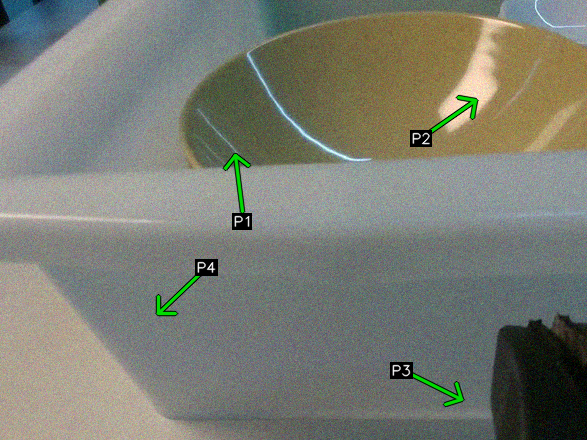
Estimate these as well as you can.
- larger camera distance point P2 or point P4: Point P2
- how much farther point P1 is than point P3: 3.3 inches
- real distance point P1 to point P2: 6.1 inches
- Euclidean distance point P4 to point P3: 4.9 inches
